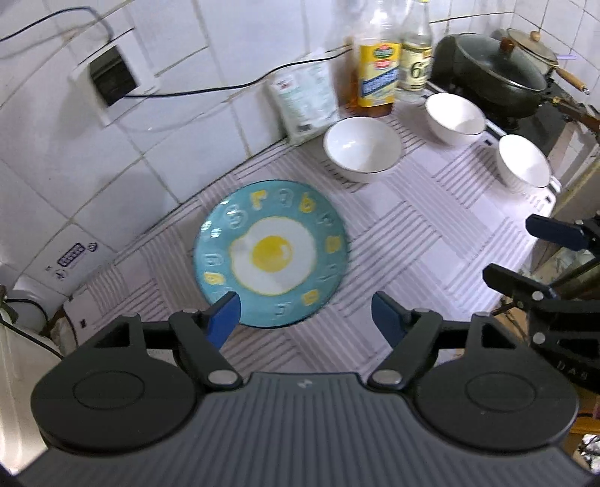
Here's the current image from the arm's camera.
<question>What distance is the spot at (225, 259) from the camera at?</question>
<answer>0.382 m</answer>
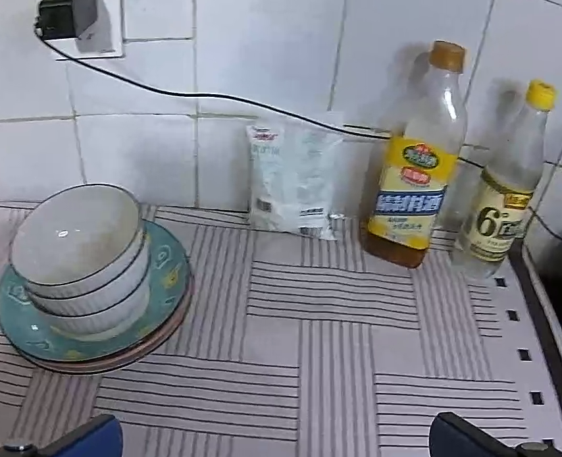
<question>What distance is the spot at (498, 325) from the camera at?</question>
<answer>0.516 m</answer>
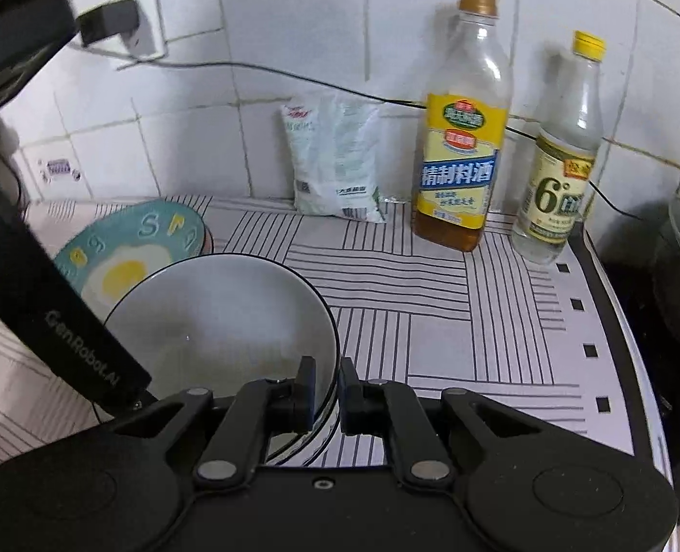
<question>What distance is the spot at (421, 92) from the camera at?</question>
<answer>0.333 m</answer>
